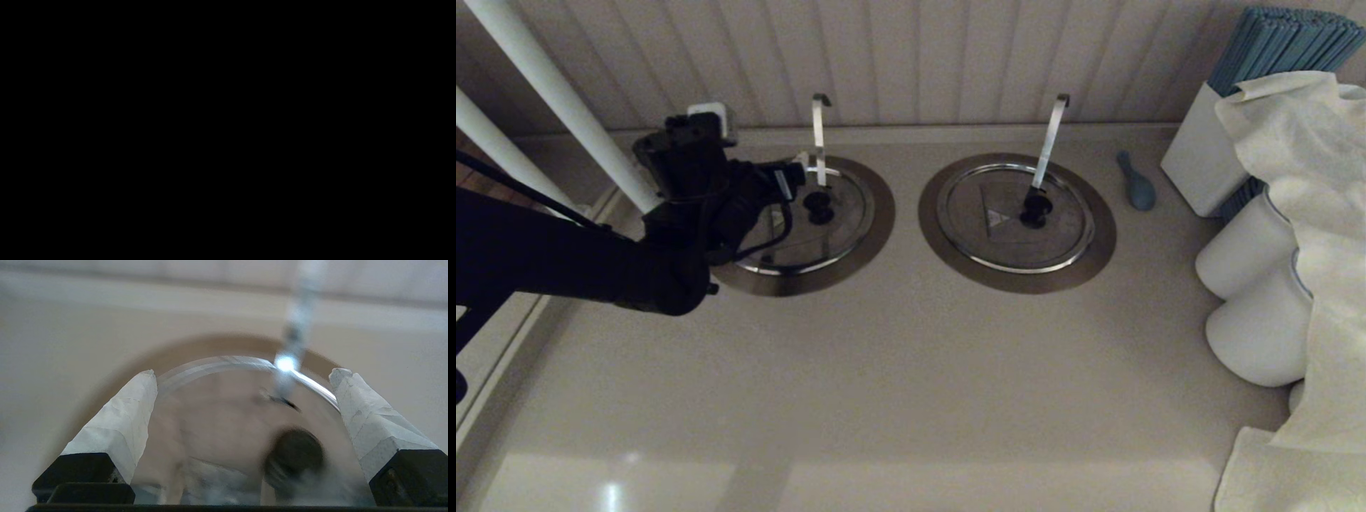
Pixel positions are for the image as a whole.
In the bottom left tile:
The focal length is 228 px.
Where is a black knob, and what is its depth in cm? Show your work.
Position in the image: (294, 456)
Edge pixels: (265, 480), (319, 442)
Size in the image = √((319 - 265)² + (480 - 442)²) = 66 px
Physical size ≈ 5.3 cm
Distance = focal length × physical size / size in the image = 228 × 5.3 / 66 = 18.3 cm
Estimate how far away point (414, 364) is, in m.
0.268
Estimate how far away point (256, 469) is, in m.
0.187
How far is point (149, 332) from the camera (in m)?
0.263
